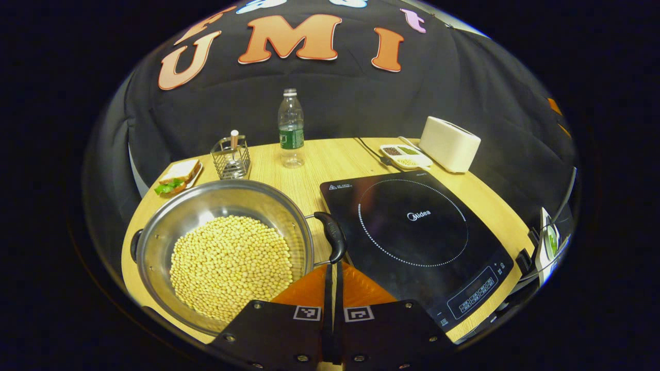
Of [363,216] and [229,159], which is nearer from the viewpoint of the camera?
[363,216]

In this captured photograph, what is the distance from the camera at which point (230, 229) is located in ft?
0.742

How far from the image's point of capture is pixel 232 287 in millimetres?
152

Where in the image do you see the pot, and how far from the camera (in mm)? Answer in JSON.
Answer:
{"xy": [224, 252], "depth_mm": 192}

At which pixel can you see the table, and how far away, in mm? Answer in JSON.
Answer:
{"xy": [319, 165], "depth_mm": 446}

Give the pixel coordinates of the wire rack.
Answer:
(231, 158)

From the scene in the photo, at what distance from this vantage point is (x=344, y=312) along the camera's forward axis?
2.49 inches

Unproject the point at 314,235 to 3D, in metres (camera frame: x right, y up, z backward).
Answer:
(-0.024, -0.087, -0.258)

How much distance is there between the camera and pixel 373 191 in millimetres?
283

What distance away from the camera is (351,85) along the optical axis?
20.83 inches

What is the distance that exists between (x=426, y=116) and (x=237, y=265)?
0.954 m

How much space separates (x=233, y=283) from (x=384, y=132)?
0.803 metres

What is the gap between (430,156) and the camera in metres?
0.512

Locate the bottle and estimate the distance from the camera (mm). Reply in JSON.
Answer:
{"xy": [292, 129], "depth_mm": 371}

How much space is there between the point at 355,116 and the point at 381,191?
49.2 centimetres

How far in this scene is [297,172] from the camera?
16.48 inches

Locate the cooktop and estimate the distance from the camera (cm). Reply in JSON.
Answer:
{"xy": [412, 242], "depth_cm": 19.5}

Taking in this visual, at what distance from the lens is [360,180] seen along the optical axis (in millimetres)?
311

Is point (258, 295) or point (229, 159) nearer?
point (258, 295)

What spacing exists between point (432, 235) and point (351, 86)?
63.4 centimetres

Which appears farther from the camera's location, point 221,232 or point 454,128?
point 454,128

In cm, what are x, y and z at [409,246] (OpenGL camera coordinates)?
(10.7, -8.7, -19.1)
